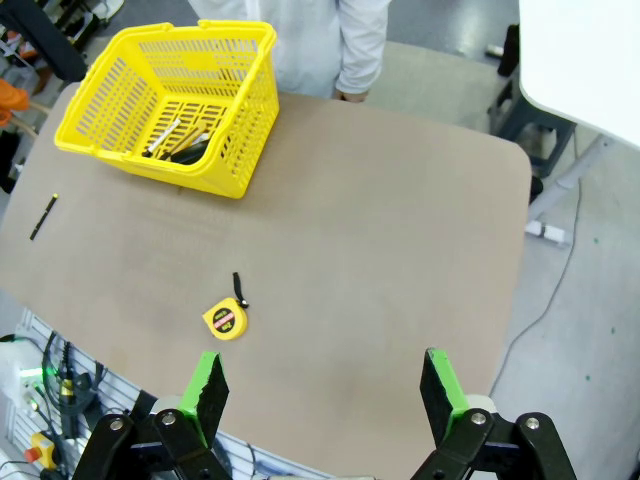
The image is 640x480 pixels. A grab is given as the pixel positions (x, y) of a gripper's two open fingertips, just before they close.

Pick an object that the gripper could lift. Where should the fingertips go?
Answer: [[229, 346], [235, 292]]

